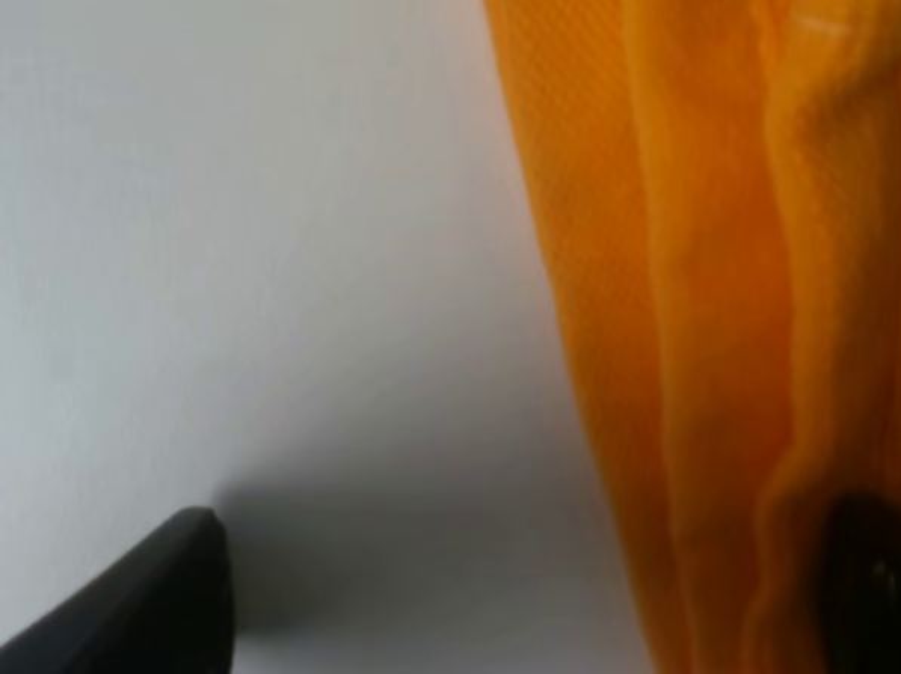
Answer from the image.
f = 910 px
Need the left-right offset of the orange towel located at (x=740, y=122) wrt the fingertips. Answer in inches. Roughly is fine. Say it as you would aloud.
right by one inch

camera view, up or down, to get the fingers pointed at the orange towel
up

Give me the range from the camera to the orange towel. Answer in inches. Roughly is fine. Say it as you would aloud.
four inches

